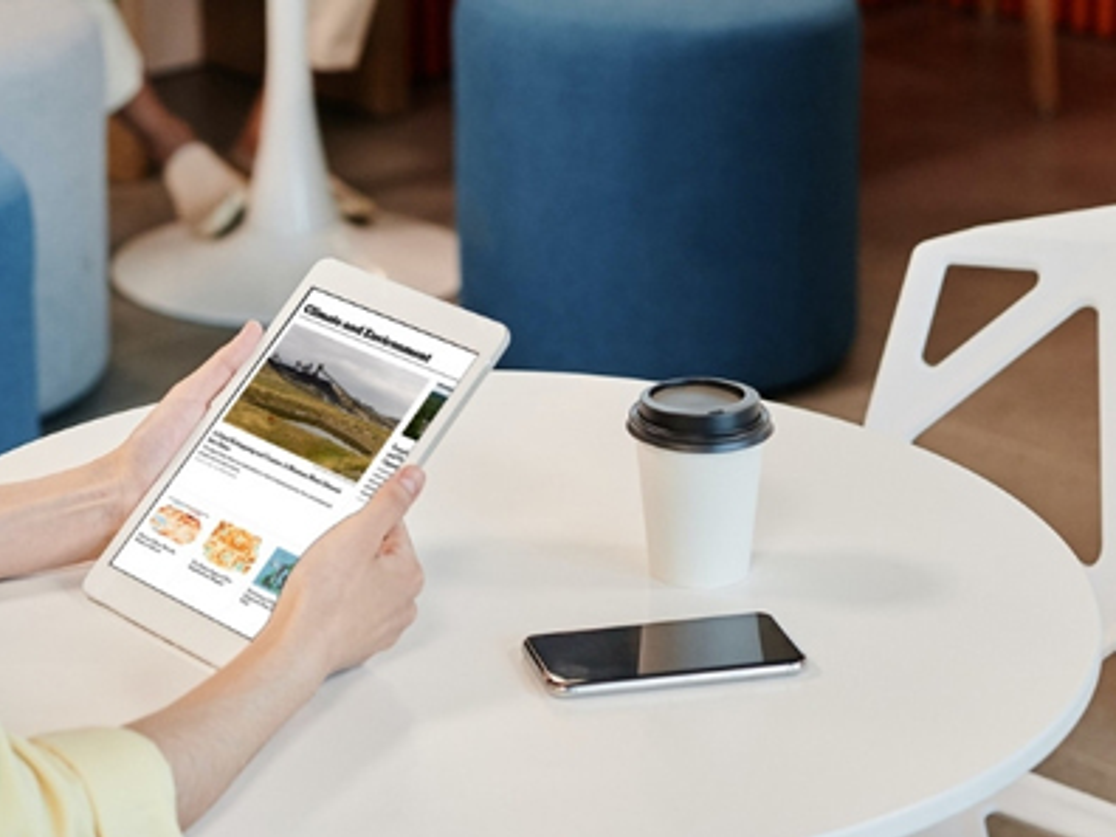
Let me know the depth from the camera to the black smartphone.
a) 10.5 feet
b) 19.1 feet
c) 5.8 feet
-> c
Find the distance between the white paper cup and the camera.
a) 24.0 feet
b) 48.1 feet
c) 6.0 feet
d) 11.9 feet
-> c
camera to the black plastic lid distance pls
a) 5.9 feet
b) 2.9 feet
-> a
